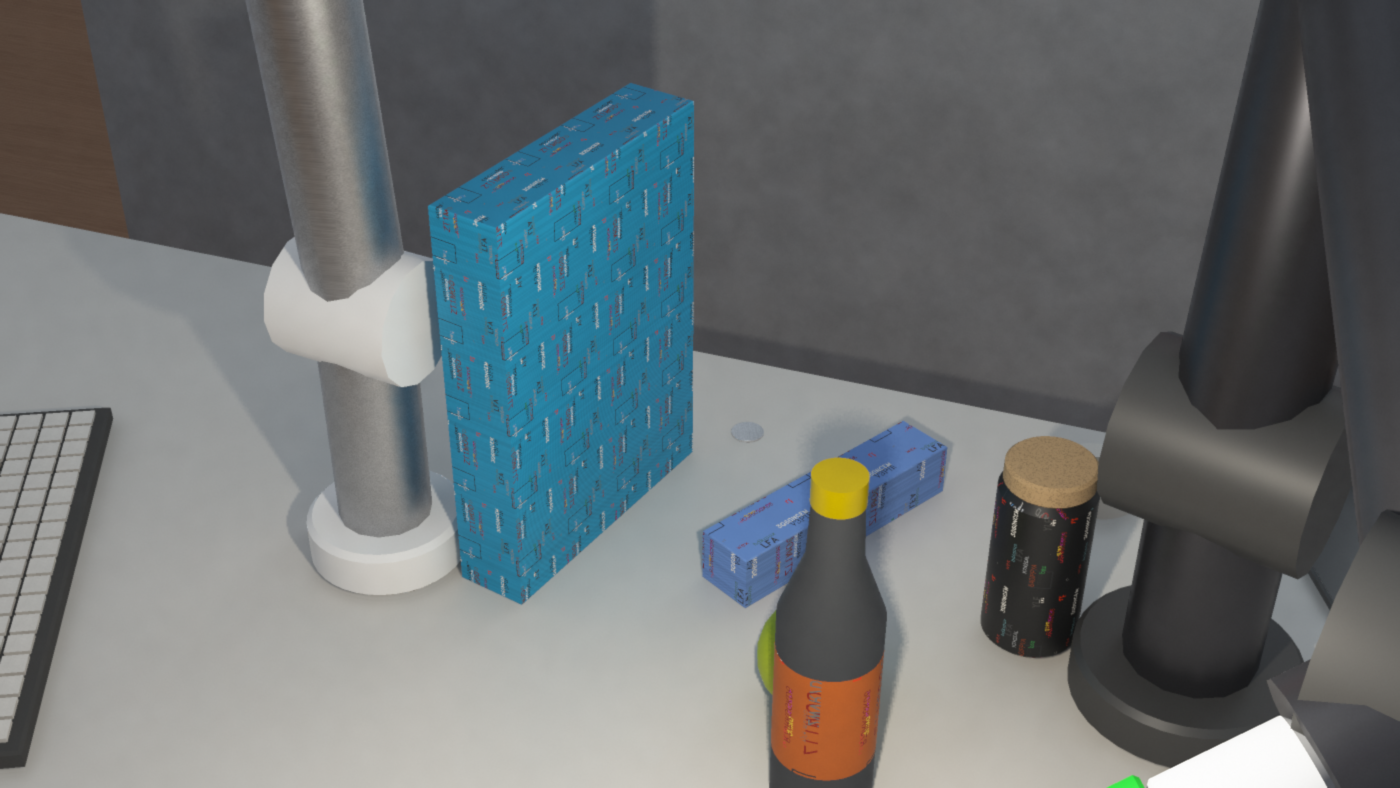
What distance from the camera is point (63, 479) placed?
1.244m

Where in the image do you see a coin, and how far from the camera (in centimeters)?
(747, 432), 132.1 centimeters

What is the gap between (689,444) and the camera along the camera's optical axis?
1295 millimetres

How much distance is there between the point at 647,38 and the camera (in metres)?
1.678

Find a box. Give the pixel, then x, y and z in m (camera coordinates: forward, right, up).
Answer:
(780, 519), at (1.174, 0.054, -0.084)

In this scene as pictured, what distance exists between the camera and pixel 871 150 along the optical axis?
166.2cm

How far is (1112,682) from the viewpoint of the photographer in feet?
3.464

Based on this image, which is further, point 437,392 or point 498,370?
point 437,392

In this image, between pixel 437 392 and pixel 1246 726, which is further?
pixel 437 392

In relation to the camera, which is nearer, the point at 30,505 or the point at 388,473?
the point at 388,473

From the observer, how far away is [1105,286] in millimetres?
1656

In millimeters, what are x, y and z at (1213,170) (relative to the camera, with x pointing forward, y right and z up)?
(1559, 455, 198)

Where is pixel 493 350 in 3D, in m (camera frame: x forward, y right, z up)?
(1.054, -0.124, 0.026)

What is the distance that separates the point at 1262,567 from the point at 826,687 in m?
0.261

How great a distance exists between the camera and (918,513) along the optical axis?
1.245 meters

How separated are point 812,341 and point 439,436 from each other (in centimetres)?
58.2

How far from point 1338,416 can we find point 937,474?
36.4 centimetres

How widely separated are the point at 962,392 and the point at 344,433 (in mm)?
818

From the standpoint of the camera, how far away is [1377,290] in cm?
71.5
